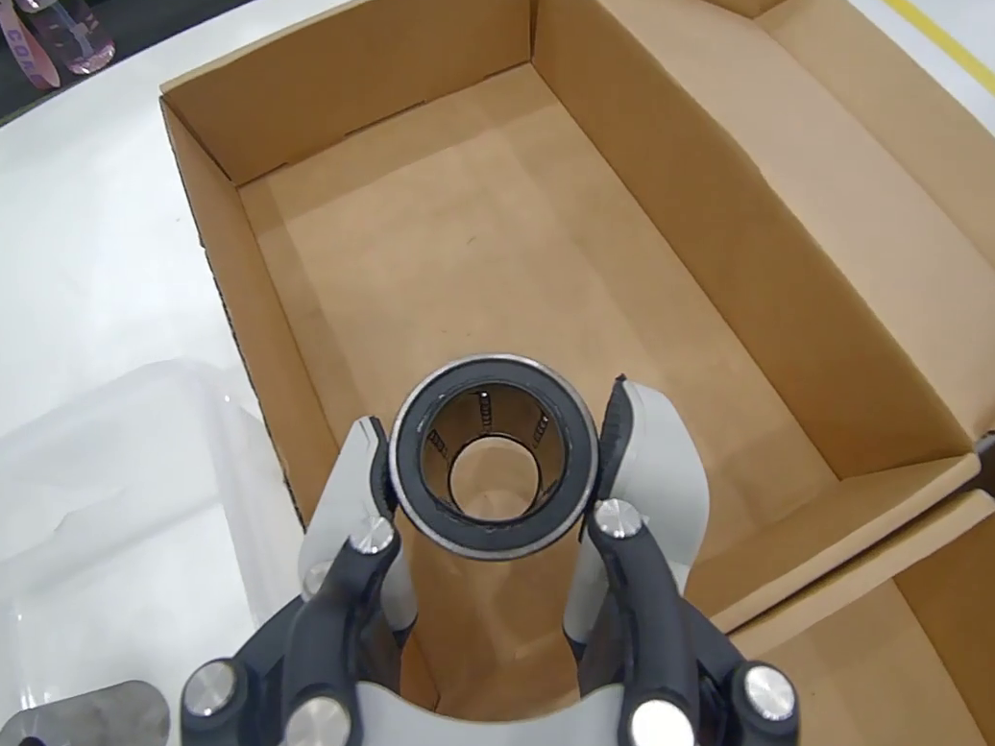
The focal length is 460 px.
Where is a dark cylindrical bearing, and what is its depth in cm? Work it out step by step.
Pixel: (523, 389)
Opposite edges: (390, 457), (596, 457)
Size in pixels = 596 − 390 = 206 px
True size ≈ 4.9 cm
Distance = focal length × true size ÷ size in pixels = 460 × 4.9 ÷ 206 = 10.9 cm
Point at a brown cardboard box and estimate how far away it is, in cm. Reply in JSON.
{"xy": [963, 667], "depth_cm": 17.1}
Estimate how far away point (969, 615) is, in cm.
16.2
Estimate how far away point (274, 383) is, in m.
0.184
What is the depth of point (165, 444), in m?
0.166
